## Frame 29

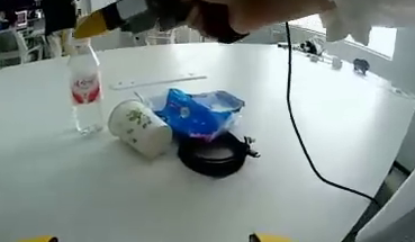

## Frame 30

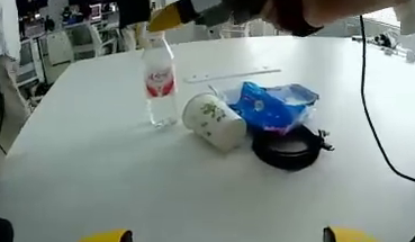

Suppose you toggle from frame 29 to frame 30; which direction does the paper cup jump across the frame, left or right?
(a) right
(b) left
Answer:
(a)
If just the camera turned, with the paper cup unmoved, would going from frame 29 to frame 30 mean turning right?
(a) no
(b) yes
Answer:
(a)
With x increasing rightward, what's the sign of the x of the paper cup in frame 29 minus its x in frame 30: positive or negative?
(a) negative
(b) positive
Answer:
(a)
